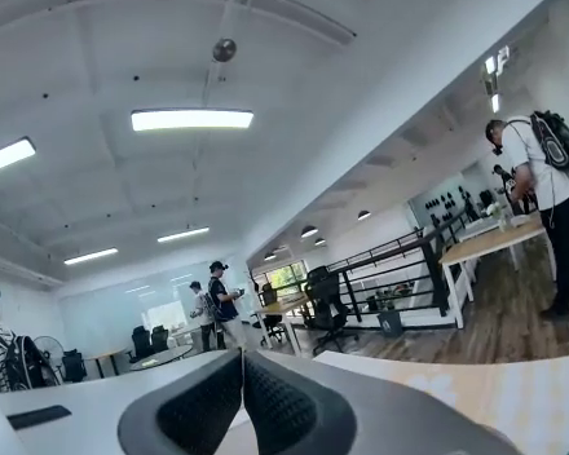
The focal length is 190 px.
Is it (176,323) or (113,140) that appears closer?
(113,140)

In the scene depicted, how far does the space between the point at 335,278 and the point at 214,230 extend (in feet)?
14.754

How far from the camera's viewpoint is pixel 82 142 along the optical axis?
1.923 metres

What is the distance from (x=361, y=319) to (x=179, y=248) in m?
5.075

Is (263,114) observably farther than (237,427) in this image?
Yes

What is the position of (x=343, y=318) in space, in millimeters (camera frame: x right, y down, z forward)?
(823, 1186, 2464)

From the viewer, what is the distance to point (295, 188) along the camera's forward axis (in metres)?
3.793

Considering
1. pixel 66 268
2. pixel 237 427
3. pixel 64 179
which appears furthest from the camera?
pixel 66 268

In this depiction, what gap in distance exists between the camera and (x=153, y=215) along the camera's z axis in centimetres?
446.7

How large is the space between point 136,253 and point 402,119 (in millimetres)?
6463

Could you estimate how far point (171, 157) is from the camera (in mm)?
3225

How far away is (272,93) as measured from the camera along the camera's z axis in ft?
9.547

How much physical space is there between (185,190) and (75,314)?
15.376 ft

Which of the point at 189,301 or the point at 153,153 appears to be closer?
the point at 153,153

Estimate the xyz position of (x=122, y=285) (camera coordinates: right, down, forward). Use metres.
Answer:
(-4.465, 1.518, 4.097)

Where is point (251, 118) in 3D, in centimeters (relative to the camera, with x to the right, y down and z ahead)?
(-33.9, -128.3, 216.0)

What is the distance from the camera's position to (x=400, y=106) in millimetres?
2093

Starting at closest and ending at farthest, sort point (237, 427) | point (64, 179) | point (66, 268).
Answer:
point (237, 427), point (64, 179), point (66, 268)

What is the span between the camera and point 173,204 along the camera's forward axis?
457.0 cm

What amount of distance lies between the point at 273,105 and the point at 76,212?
4.634 m

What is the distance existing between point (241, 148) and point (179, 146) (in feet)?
4.032

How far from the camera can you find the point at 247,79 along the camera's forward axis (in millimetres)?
2518

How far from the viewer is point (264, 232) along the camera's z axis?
498.6cm
